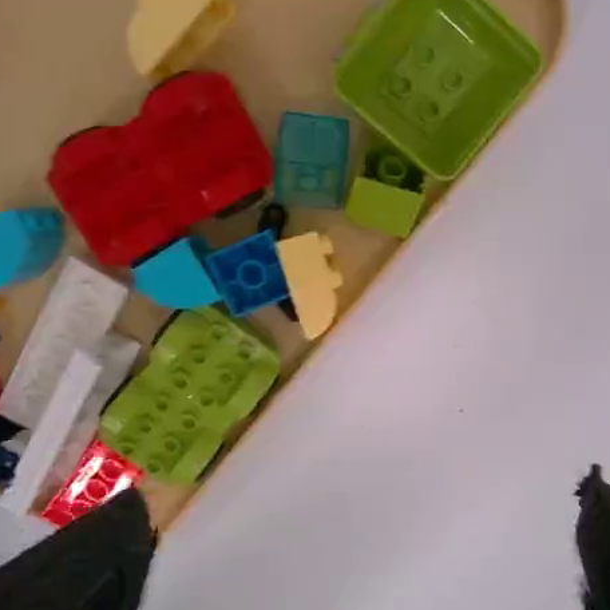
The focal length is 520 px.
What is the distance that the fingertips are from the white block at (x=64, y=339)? Straight-line range from the fingertips to the white block at (x=64, y=339): 227 millimeters.
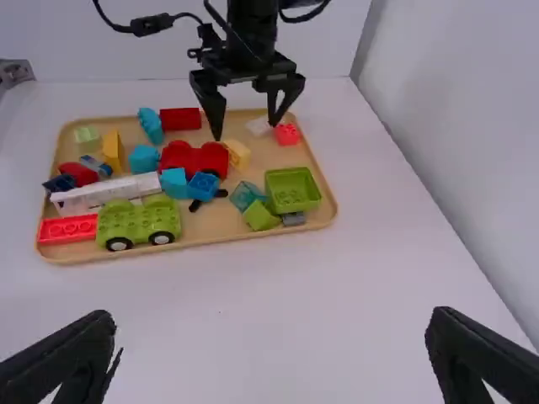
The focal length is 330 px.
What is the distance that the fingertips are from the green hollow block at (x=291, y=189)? Straight-line range from the fingertips to the green hollow block at (x=291, y=189): 355 millimeters.
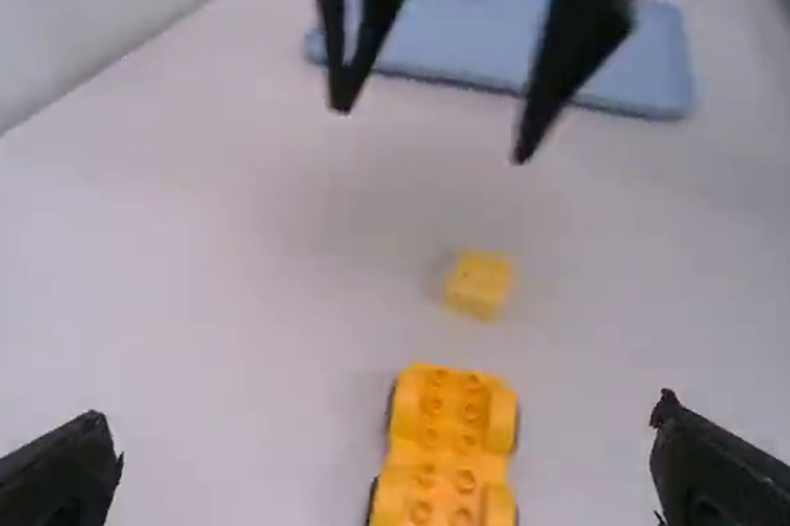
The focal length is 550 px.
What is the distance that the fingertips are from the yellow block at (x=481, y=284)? Straight-line range from the fingertips to the yellow block at (x=481, y=284): 230 millimeters.
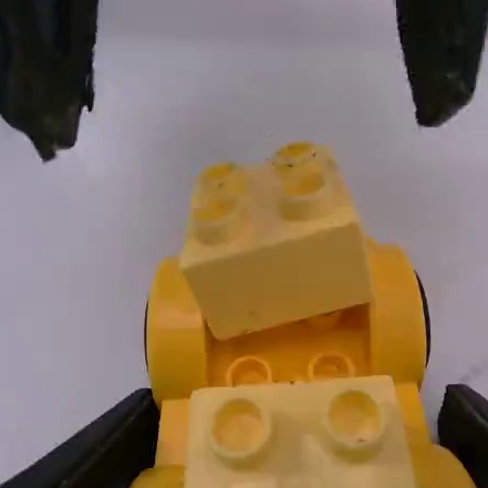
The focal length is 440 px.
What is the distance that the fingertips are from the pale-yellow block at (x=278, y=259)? Straight-line range from the fingertips to the pale-yellow block at (x=278, y=259): 39 millimeters.
